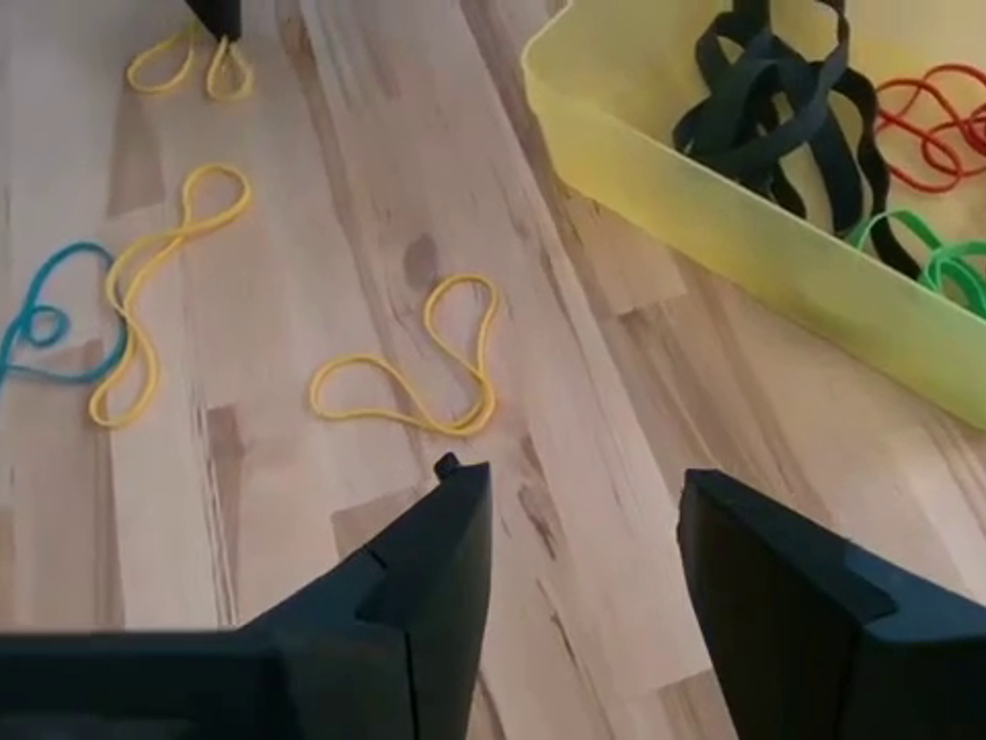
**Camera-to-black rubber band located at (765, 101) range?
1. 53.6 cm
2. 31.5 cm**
2

